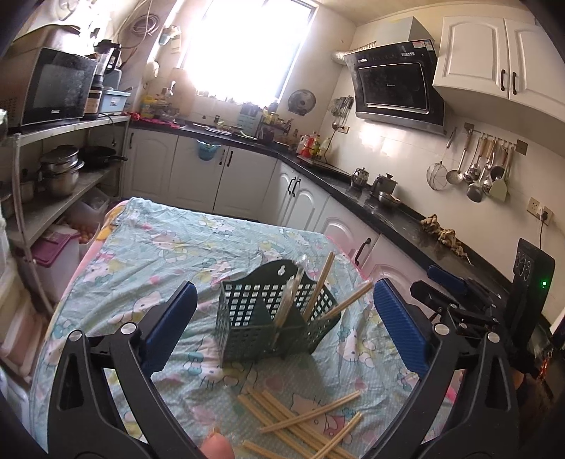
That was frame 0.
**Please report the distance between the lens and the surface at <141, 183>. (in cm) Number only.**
145.2

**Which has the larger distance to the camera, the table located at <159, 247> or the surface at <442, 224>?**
surface at <442, 224>

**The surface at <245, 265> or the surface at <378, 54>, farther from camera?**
surface at <378, 54>

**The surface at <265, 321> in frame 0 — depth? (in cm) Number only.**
29.0

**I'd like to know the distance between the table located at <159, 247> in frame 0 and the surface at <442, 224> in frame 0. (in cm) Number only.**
129.5

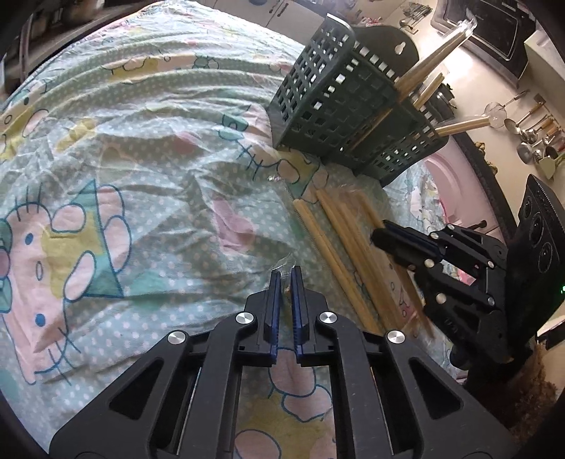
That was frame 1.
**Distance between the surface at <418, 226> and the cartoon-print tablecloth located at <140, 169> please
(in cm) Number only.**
33.5

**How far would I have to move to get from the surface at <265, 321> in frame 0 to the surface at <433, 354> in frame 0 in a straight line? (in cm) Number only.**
26.2

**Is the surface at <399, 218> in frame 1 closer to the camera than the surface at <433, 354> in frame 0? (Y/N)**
N

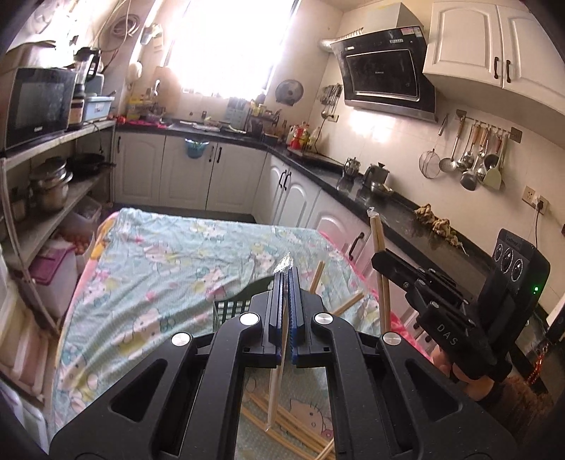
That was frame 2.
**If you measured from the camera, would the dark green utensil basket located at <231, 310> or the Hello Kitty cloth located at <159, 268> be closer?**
dark green utensil basket

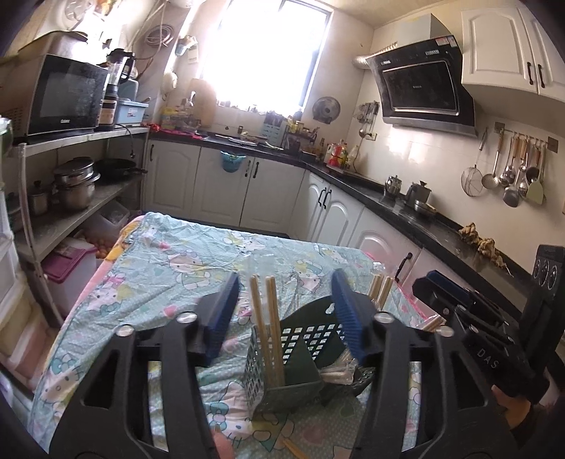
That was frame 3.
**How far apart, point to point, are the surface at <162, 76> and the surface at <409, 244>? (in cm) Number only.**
204.2

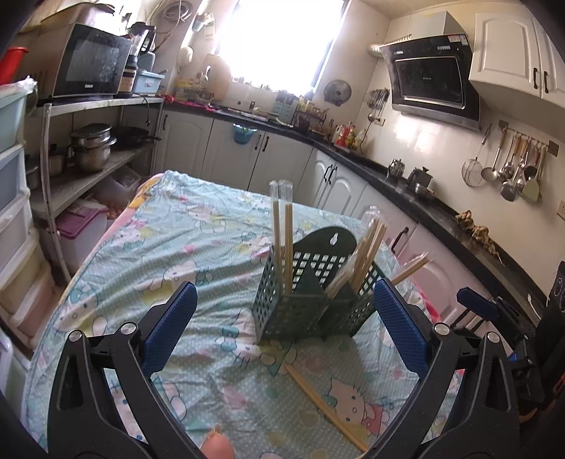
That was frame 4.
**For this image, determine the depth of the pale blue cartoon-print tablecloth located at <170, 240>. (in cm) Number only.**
38.1

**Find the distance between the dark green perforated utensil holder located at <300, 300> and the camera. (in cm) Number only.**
23.8

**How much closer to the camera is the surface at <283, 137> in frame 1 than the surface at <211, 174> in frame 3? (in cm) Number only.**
135.6

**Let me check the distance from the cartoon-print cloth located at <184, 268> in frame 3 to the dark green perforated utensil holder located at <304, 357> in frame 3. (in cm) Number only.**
32.0

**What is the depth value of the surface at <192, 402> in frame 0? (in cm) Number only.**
19.8

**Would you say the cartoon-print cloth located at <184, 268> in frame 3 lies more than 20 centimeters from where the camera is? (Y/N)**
Y

